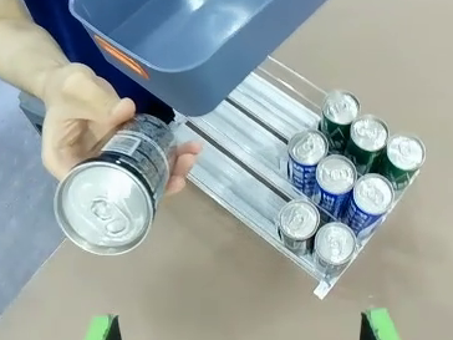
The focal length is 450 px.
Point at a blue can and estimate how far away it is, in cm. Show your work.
Pixel: (335, 177)
Endpoints: (318, 186), (351, 188)
Size in the image = √((351 − 318)² + (188 − 186)²) = 33 px
True size ≈ 4.2 cm
Depth = focal length × true size ÷ size in the image = 450 × 4.2 ÷ 33 = 57.3 cm
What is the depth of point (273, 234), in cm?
67.1
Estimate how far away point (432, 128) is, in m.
0.71
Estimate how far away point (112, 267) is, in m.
0.69
